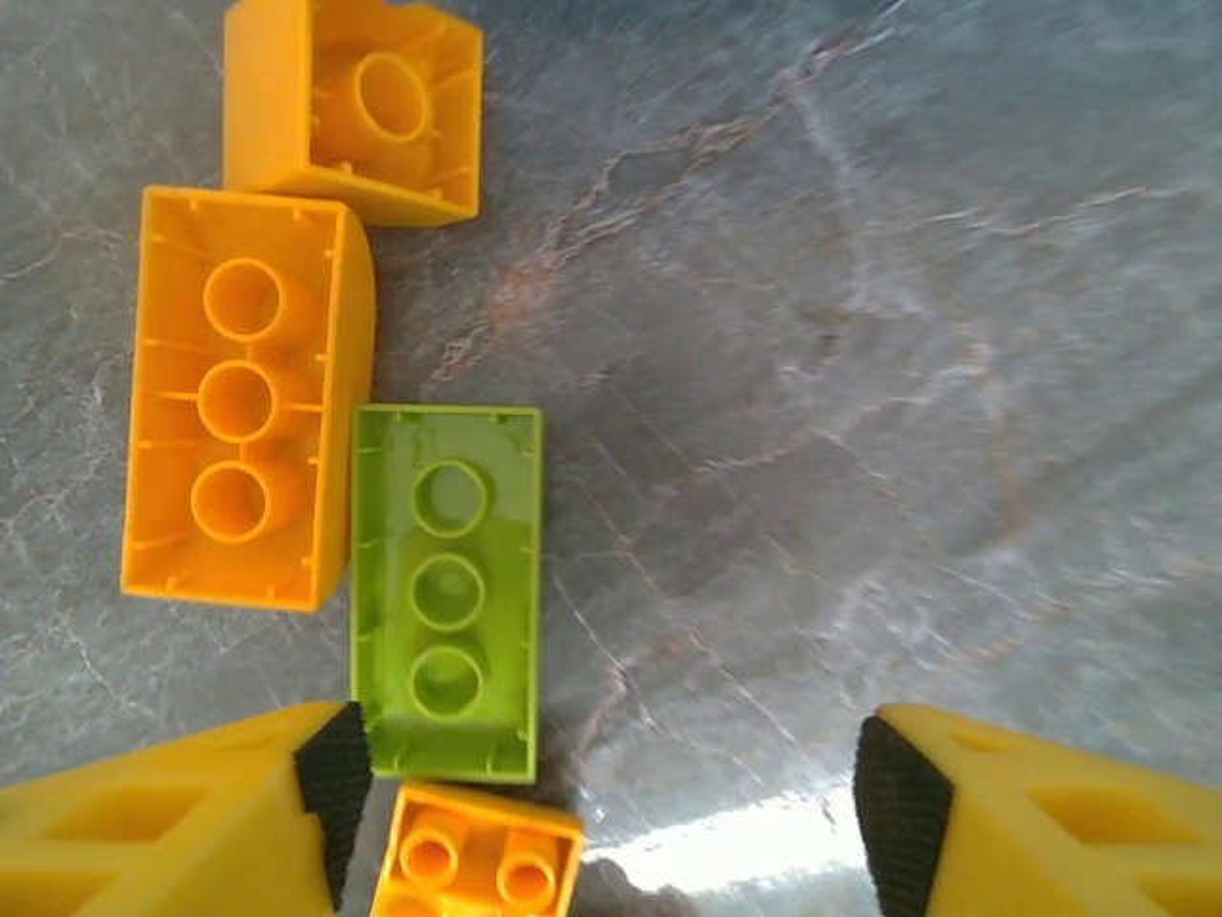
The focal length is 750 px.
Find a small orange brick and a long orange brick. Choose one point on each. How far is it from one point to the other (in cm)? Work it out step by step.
Small orange brick: pixel (478, 860), depth ~ 12.6 cm
Long orange brick: pixel (239, 425), depth ~ 12.0 cm
Difference in the image plane ~ 8.2 cm
Depth difference = 12.6 - 12.0 = 0.6 cm
Distance = sqrt(difference in the image plane**2 + depth difference**2) = sqrt(8.2**2 + 0.6**2) = 8.2 cm
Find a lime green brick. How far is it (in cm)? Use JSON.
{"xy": [447, 593], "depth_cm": 13.1}
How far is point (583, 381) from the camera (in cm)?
13.8
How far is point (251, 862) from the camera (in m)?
0.065
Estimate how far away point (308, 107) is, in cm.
10.7
